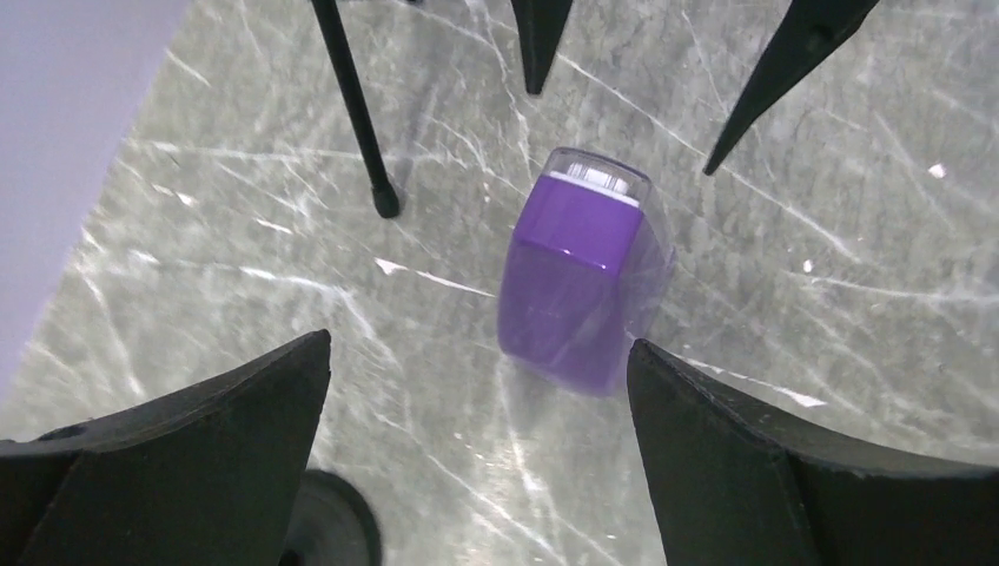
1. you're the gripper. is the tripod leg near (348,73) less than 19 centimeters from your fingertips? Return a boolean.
False
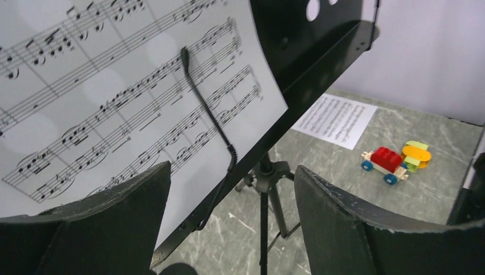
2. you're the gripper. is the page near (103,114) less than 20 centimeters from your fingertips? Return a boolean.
True
